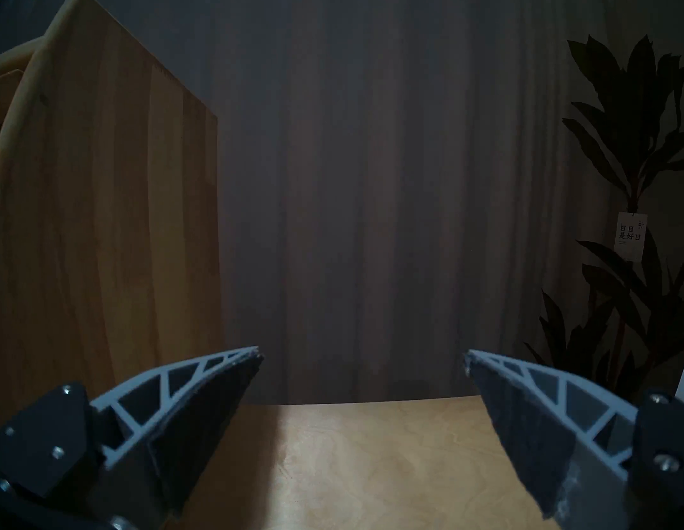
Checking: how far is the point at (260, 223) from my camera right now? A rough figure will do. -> 0.95 m
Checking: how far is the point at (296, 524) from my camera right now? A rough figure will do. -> 0.25 m
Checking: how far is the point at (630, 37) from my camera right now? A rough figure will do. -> 0.84 m
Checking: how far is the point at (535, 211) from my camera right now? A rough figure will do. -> 0.95 m
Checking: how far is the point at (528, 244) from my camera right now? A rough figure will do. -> 0.97 m
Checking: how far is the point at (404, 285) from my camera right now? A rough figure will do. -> 0.98 m
